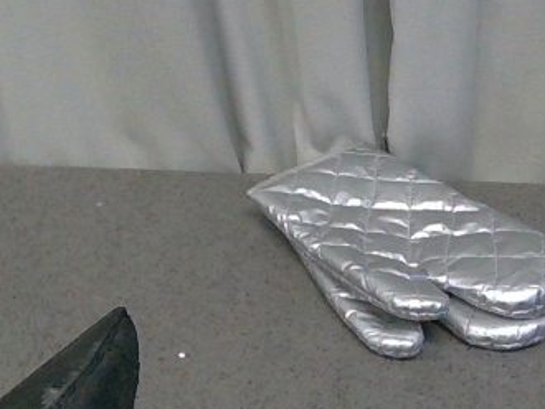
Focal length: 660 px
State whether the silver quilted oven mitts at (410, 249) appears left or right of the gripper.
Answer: Pretty sure it's right.
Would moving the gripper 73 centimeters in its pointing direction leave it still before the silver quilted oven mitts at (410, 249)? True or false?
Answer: False
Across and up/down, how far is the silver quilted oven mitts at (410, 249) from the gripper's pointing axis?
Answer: It's 4.6 centimeters right and 23.8 centimeters down.
